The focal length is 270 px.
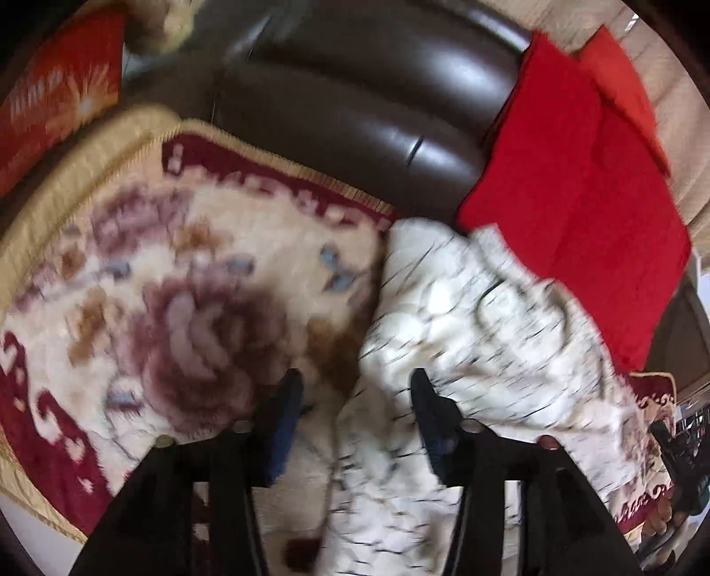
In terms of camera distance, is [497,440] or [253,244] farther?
[253,244]

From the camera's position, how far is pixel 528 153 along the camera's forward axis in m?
0.327

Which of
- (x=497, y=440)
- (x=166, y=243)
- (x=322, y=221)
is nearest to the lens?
(x=497, y=440)

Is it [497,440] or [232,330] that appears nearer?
[497,440]

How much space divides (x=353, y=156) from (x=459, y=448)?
14.24 inches

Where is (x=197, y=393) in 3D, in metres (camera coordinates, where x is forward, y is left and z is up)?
(0.167, 0.113, -0.065)

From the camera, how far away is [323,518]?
138 mm

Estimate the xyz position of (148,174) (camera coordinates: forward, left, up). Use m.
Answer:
(0.251, 0.269, 0.169)

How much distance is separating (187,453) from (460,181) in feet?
1.395

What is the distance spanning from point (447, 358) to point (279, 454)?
0.515ft

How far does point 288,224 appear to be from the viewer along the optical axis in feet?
0.945

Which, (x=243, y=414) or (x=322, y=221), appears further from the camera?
(x=322, y=221)

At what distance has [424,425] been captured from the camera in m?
0.088

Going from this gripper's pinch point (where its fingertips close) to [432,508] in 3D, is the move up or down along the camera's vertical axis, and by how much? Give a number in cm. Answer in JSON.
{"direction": "down", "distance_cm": 10.1}

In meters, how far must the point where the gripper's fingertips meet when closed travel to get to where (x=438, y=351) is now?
0.091

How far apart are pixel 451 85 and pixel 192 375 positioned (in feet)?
1.625

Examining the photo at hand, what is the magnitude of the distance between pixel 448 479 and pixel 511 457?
0.068 feet

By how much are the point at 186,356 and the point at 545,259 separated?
513 millimetres

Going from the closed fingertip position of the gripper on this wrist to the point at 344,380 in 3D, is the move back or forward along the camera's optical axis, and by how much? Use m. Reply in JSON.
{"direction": "forward", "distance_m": 0.076}

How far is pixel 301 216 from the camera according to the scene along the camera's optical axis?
0.983ft

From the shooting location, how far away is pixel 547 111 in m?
0.293

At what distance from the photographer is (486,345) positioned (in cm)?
22.5

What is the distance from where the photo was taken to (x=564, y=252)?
37.0 cm

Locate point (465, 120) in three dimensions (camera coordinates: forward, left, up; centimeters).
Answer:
(33.6, -17.8, 29.2)

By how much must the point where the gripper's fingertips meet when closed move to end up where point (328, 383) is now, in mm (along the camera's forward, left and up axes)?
(71, 19, -27)

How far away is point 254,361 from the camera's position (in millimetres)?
196

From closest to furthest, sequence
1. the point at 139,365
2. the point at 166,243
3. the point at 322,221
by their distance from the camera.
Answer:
the point at 139,365 → the point at 166,243 → the point at 322,221
